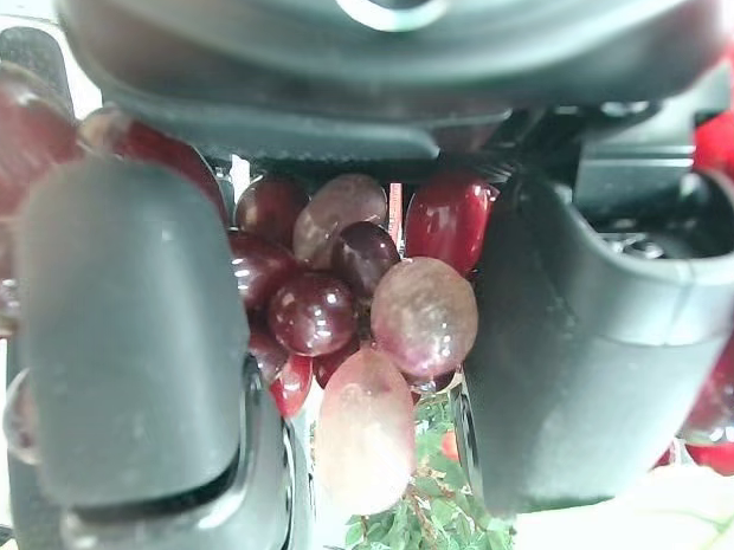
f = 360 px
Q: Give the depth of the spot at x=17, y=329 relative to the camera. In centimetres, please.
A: ~7 centimetres
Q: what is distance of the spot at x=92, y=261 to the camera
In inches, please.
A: ~2 inches
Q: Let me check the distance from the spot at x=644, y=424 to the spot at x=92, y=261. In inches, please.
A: ~3 inches
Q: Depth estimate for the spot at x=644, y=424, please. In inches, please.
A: ~2 inches
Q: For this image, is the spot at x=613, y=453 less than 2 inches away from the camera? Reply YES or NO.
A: NO
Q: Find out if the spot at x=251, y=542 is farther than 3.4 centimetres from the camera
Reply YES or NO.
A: YES
